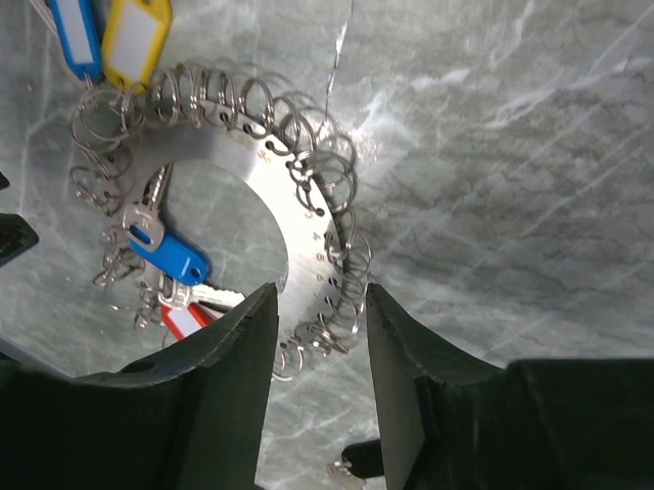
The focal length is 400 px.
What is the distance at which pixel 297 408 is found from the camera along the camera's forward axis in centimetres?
24.3

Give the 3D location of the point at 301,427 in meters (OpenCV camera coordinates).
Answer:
(-0.020, 0.115, 0.250)

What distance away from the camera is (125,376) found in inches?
2.58

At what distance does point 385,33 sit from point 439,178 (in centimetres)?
5.3

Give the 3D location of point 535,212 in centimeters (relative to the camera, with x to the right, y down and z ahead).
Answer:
(7.1, -1.1, 14.1)

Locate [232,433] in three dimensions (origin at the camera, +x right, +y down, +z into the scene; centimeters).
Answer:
(-2.2, 4.2, 8.7)

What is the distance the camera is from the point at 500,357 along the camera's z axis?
174 mm

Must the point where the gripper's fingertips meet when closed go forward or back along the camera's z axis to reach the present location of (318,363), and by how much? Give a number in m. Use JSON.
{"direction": "forward", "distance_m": 0.068}

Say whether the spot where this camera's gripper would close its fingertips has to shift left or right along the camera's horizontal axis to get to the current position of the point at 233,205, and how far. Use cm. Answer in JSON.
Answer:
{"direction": "left", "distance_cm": 4.2}

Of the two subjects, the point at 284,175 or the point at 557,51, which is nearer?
the point at 557,51

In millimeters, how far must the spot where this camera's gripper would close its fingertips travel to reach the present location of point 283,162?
57

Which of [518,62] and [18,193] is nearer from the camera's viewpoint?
[518,62]

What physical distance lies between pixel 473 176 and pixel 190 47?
12.1cm

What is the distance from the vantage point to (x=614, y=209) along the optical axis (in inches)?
5.19

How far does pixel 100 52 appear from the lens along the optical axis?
0.170 m

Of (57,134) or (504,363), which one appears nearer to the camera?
(504,363)

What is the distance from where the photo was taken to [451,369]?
72 mm

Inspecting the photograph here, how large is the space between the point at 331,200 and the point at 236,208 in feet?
0.160

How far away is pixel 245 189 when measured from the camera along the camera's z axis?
18.2cm

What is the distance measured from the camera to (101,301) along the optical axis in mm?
267

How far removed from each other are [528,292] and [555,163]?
5.1 centimetres

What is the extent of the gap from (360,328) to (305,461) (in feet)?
0.431

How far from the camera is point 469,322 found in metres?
0.171

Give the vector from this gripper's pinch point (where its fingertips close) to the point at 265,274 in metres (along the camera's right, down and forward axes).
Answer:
(-0.029, -0.003, 0.052)

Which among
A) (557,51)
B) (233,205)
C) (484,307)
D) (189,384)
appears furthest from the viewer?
(233,205)

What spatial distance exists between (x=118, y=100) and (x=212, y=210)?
0.066m

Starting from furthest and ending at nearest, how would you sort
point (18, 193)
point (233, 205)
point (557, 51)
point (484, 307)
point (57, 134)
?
point (18, 193) > point (57, 134) > point (233, 205) > point (484, 307) > point (557, 51)
